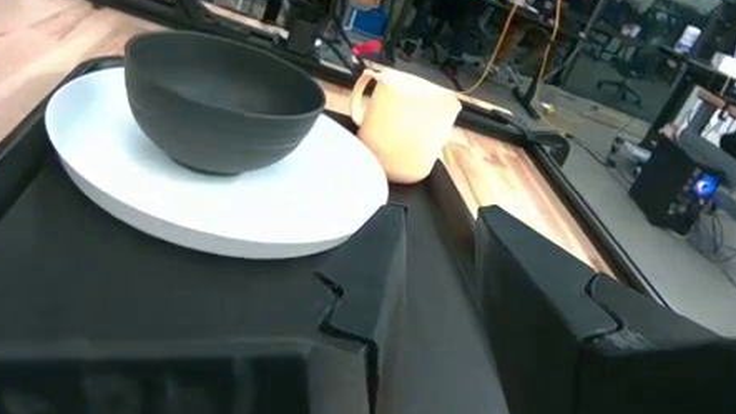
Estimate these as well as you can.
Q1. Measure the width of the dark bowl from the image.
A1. about 127 mm

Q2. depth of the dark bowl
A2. about 439 mm

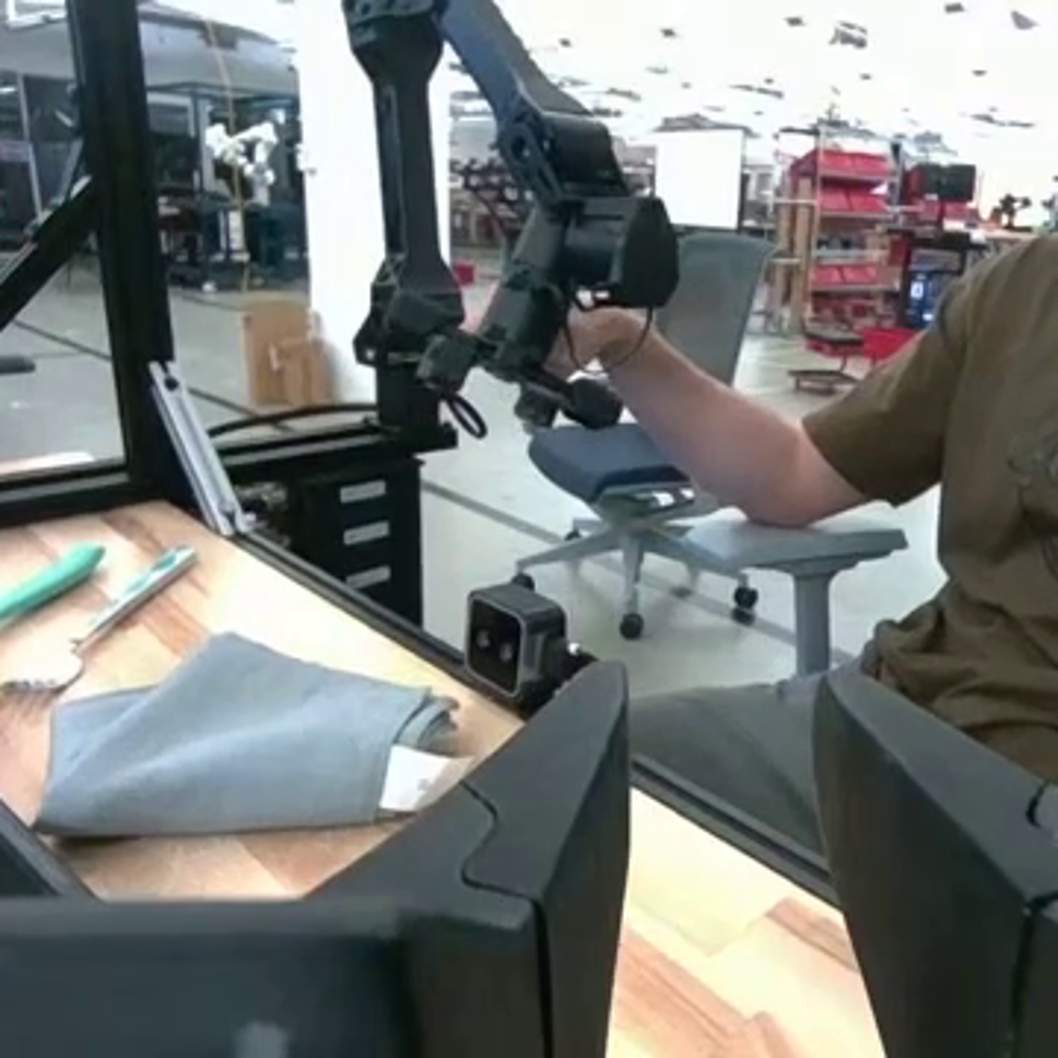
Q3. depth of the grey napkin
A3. about 405 mm

